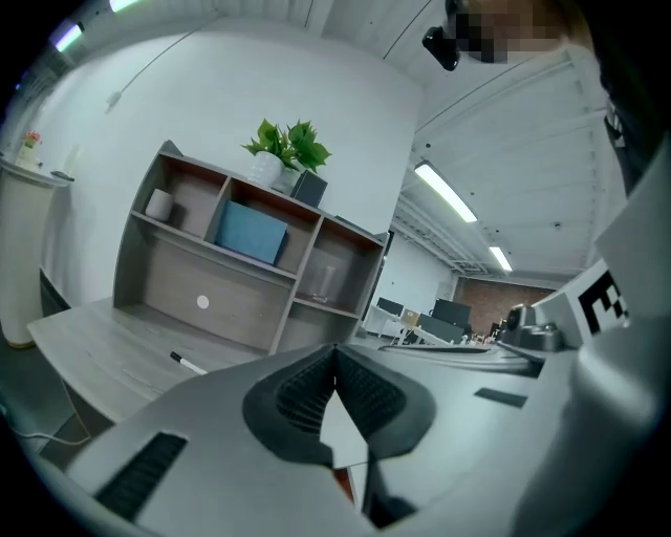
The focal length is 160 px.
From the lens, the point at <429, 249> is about 378.0 centimeters away.
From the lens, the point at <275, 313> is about 57.8 centimeters away.
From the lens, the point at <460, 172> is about 153.2 centimeters away.
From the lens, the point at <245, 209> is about 44.6 centimeters away.
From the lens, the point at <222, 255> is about 48.9 centimeters away.
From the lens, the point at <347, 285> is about 66.7 centimeters away.
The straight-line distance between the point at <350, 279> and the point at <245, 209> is 47.6 centimeters.
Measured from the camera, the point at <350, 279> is 66.7 centimeters away.
